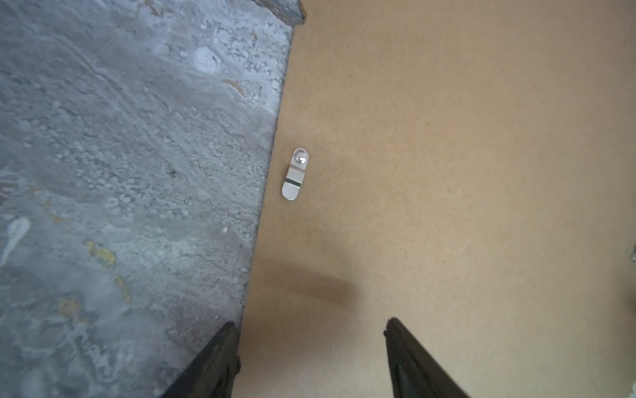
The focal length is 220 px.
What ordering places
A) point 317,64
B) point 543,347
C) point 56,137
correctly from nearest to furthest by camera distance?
point 56,137 < point 317,64 < point 543,347

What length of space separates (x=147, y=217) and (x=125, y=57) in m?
0.058

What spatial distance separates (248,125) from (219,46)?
0.108ft

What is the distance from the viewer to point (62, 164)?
0.079 meters

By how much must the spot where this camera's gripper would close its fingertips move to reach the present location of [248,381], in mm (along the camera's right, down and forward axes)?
(-27, 21, 3)

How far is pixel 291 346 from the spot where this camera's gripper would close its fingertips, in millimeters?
13

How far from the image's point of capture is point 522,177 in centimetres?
13.1

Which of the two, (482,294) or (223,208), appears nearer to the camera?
(223,208)

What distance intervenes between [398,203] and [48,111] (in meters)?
0.144

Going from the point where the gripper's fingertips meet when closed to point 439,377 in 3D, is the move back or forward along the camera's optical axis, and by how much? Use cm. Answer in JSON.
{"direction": "back", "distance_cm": 3.1}

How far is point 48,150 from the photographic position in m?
0.078

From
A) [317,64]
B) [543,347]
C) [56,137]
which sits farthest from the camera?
[543,347]

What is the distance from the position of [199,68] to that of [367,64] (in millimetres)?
80

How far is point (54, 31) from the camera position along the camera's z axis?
0.259ft

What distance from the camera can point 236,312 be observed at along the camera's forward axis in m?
0.099

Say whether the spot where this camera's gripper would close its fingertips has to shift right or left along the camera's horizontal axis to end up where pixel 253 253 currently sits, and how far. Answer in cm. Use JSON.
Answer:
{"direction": "left", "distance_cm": 2.6}

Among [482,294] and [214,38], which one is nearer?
[214,38]

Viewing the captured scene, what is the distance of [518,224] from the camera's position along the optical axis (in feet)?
0.424

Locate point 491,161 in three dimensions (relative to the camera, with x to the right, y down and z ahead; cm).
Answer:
(10.2, -2.3, 12.7)

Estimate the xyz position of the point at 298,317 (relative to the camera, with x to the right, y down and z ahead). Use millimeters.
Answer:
(-6, 48, 101)

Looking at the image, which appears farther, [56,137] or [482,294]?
[482,294]

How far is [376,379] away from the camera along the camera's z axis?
0.110 meters

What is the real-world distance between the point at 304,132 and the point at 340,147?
0.019 meters

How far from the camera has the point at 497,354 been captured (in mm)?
124

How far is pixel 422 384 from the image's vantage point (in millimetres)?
64

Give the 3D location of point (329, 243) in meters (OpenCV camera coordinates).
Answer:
(0.008, 0.017, 0.106)

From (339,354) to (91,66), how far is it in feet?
0.490
